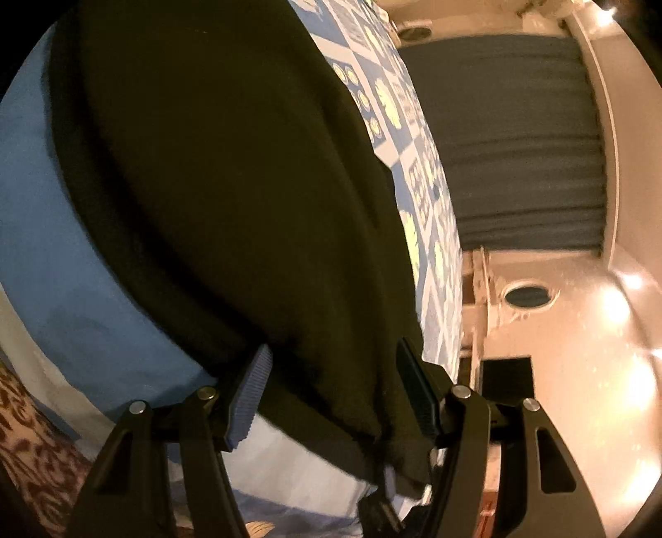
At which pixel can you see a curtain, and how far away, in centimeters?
(517, 140), 193.1 centimetres
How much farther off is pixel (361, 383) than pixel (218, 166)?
Pixel (361, 383) sits 8.0 centimetres further back.
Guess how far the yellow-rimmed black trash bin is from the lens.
I can't see the yellow-rimmed black trash bin here.
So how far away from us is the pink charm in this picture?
The camera can't see the pink charm from here.
